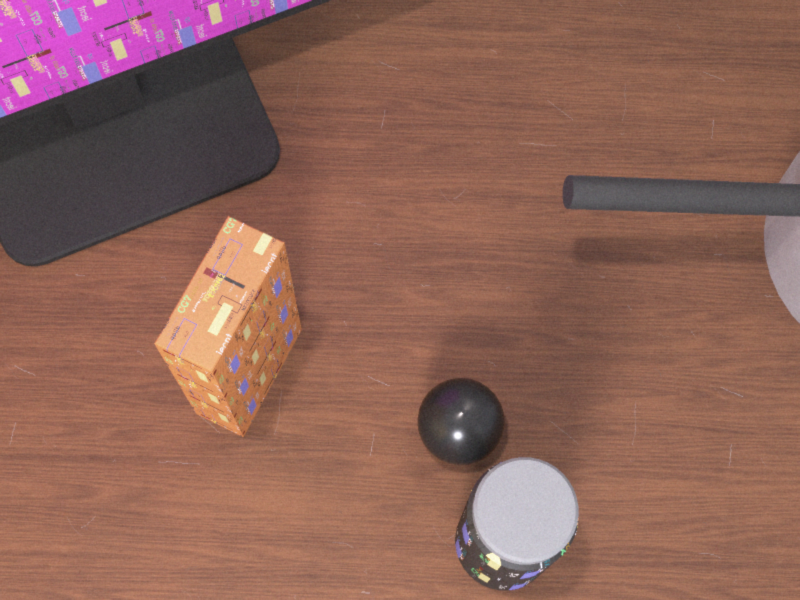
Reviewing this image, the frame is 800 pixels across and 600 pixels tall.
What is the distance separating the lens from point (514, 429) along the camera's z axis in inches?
36.02

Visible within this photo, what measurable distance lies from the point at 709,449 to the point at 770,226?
0.173 m

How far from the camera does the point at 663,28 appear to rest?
1.018 m

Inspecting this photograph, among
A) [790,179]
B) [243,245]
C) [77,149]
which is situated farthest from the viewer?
[77,149]

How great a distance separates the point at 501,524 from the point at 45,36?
427 mm

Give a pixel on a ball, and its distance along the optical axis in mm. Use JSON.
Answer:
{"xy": [461, 421], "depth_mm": 855}

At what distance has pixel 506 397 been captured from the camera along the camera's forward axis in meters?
0.922

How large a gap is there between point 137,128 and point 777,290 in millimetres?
497

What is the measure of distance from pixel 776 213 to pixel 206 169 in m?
0.414

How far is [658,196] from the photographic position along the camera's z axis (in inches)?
32.60

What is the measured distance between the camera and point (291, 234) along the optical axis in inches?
37.74

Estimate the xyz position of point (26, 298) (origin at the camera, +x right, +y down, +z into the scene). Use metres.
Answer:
(-0.275, -0.001, 0.940)

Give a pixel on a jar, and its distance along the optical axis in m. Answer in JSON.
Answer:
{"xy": [516, 523], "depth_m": 0.744}

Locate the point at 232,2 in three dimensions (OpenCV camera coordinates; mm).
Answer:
(-116, -206, 885)

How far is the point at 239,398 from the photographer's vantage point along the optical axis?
83.9 centimetres

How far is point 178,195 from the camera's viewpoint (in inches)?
37.64

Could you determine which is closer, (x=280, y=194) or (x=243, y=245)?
(x=243, y=245)

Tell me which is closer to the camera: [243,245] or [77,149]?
[243,245]

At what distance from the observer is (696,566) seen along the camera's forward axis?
88.7 centimetres
